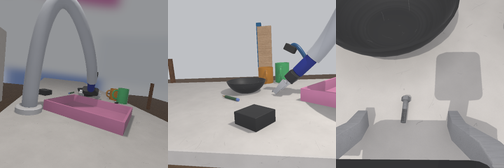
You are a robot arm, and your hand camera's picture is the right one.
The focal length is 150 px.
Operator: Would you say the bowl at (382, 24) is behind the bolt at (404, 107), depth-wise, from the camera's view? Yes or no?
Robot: yes
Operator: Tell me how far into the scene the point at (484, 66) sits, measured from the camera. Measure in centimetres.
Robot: about 17.1 centimetres
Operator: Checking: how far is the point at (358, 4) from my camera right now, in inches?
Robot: about 8.0 inches
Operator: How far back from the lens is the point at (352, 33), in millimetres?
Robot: about 185 millimetres
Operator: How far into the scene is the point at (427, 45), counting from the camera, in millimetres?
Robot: about 188 millimetres
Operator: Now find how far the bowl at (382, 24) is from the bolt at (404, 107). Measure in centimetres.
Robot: about 12.0 centimetres
